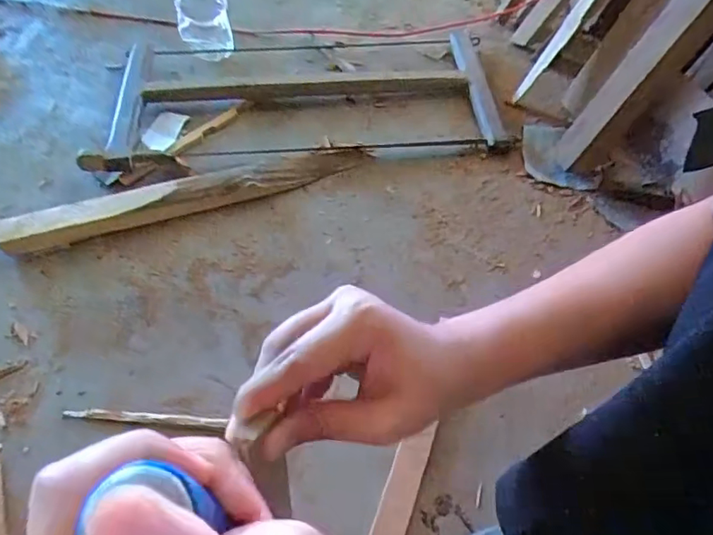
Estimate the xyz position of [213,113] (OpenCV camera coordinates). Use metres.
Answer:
(-0.227, -0.245, 0.844)

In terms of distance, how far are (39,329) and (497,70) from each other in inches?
31.53

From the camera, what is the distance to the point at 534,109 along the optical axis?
0.882 m

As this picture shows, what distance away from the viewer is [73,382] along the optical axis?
1.885ft

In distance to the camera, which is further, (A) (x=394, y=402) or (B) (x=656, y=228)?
(B) (x=656, y=228)

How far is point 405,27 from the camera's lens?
98.9cm

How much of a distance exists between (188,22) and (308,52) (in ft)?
0.694

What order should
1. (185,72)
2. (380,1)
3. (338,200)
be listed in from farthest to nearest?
1. (380,1)
2. (185,72)
3. (338,200)

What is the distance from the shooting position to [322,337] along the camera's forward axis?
0.800 feet

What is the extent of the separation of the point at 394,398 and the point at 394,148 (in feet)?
1.938

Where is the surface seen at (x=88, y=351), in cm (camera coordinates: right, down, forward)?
(-30.3, 9.5, 60.0)

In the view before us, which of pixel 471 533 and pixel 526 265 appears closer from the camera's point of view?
pixel 471 533

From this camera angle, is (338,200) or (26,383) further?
(338,200)

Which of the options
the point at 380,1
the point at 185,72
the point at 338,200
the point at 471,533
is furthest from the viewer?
the point at 380,1

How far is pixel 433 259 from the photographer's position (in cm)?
68.2

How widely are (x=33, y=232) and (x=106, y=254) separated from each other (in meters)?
0.093

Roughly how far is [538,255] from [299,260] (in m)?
0.314

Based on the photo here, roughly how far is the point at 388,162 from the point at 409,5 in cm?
47.8

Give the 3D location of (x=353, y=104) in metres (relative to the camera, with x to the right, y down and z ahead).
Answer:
(-0.005, -0.266, 0.864)

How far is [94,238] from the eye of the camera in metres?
0.671

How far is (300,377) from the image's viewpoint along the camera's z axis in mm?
243

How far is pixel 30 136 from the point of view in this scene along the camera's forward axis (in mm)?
770

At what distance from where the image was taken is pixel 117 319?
62.8 cm
